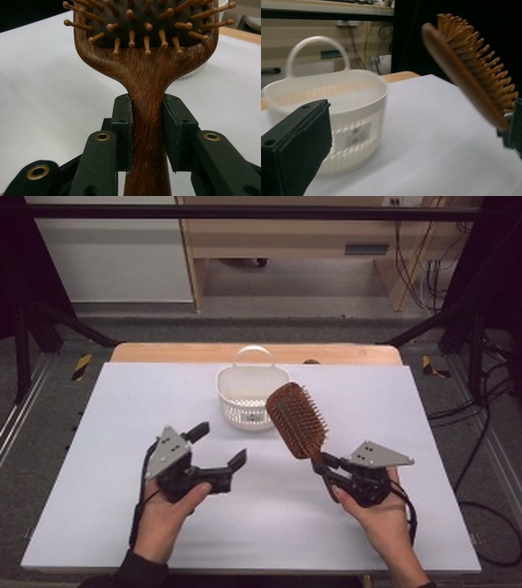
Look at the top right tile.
lens-to-white basket located at <343, 118> distance:
0.23 m
the spot at <284, 63> to the white basket located at <343, 118> straight line:
1.34 m
sensor-to-spot at <338, 65> distance:
2.11 m
the spot at <353, 17> range from camera:
1.16 m
the spot at <268, 27> z distance from camera:
1.20 m
the spot at <443, 54> distance from lens:
0.17 m
farther from viewpoint the spot at <284, 63> vs the spot at <372, 28>:
The spot at <372, 28>
